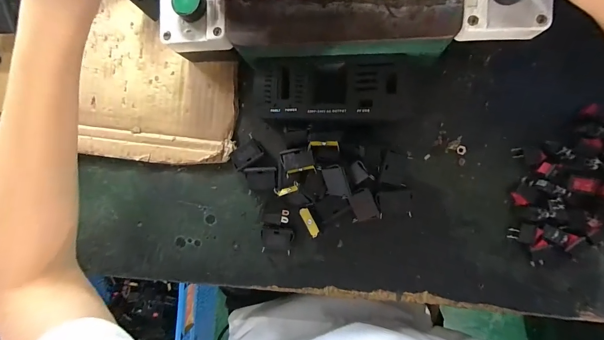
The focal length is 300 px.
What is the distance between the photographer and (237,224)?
33.1 cm

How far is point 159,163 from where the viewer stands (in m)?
0.337

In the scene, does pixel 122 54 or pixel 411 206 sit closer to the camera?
pixel 411 206

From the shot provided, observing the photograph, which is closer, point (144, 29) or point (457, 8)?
point (457, 8)

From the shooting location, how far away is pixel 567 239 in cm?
26.8

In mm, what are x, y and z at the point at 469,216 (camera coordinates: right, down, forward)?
(167, 46, 297)

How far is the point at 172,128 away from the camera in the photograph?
0.335 m

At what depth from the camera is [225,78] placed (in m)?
0.325

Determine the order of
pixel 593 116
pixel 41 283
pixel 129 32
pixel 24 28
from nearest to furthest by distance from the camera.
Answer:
pixel 24 28 → pixel 41 283 → pixel 593 116 → pixel 129 32

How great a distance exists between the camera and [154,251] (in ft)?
1.119

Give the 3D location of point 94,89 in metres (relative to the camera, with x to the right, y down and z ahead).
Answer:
(-0.238, -0.092, 0.342)

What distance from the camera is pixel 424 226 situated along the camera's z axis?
301 mm

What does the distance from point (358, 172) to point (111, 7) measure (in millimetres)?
336

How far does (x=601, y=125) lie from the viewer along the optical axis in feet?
0.859

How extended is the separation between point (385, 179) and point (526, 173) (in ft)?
0.425

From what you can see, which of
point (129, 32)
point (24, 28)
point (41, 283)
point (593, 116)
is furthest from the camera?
point (129, 32)

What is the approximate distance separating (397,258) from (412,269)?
19mm

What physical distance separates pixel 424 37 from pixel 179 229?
1.027 ft

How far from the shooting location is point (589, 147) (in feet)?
0.868

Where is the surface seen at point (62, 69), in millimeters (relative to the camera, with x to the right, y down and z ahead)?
(-158, -66, 196)

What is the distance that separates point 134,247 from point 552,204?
0.429m

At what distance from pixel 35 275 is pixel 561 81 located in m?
0.475
